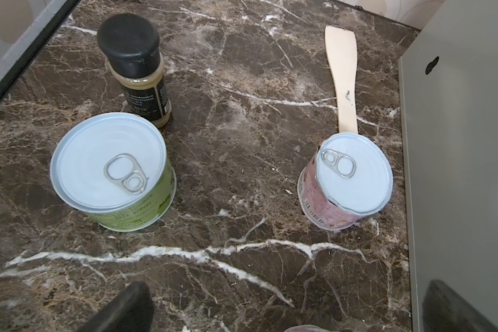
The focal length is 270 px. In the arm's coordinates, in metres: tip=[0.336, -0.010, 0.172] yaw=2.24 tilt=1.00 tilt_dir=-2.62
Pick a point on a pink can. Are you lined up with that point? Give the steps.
Pink can: at (347, 181)
Where the gripper would land, going straight down: (238, 306)
Gap right in the image: about 0.083 m
Gap up in the image: about 0.090 m
Image right, in the arm's axes = (cos(yaw), sin(yaw)) = (cos(2.24), sin(2.24)) = (-0.620, 0.784)
Image up, in the arm's axes = (-sin(yaw), cos(yaw)) = (-0.784, -0.620)
Move = gap right * image right + gap up * image up = 0.083 * (-0.620, 0.784) + 0.090 * (-0.784, -0.620) = (-0.122, 0.009) m
New position = tip + move = (0.336, -0.010) + (-0.122, 0.009) = (0.214, -0.001) m
Distance to move = sqrt((-0.122)^2 + 0.009^2) = 0.122 m
Lined up (within 0.02 m)? 0.122 >= 0.02, so no
